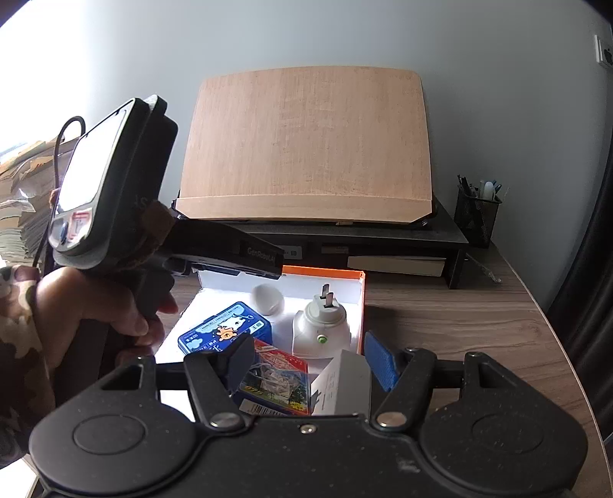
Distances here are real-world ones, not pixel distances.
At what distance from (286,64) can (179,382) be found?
53.5cm

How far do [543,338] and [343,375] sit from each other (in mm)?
310

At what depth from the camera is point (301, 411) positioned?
0.612 ft

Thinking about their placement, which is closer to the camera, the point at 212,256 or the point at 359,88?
the point at 212,256

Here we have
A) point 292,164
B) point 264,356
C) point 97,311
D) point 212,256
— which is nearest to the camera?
point 97,311

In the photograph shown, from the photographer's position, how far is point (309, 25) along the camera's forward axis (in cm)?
37.7

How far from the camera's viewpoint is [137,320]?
0.422 ft

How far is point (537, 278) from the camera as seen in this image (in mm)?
576

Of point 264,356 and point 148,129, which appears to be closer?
point 148,129

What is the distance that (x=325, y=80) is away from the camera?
0.393m

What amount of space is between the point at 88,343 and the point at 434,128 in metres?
0.571

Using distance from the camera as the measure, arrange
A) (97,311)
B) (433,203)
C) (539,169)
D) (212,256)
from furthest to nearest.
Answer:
(539,169), (433,203), (212,256), (97,311)

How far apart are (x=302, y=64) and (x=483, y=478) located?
1.854ft

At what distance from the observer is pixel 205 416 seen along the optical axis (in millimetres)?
57

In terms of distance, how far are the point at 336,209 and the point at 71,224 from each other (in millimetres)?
317

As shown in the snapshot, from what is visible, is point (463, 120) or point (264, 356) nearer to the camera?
point (264, 356)

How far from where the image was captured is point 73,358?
9.5 cm

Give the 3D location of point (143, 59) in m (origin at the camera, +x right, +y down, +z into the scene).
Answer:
(-0.362, -0.461, 0.426)

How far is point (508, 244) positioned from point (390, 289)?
0.396m

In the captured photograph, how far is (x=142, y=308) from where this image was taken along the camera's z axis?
0.143 metres

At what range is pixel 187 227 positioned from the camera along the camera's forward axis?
0.137 meters

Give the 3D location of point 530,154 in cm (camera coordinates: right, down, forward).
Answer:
(46.9, -24.0, 42.9)

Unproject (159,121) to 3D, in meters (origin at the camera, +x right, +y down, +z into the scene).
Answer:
(-0.070, -0.070, 0.110)
